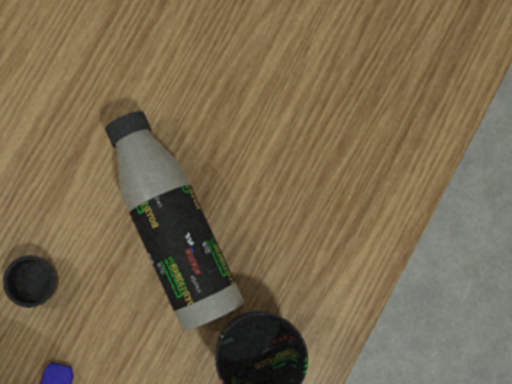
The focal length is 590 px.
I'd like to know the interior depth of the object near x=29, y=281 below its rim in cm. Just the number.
1.5
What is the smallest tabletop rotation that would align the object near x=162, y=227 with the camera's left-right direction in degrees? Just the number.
65
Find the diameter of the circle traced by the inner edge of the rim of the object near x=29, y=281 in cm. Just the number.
3.1
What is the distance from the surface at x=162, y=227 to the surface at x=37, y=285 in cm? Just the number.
10.9
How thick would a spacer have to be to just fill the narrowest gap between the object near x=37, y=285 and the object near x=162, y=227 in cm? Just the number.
6.5
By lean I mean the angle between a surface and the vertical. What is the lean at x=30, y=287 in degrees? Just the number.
90
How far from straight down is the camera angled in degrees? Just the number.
9
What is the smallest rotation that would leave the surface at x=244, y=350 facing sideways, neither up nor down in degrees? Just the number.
90
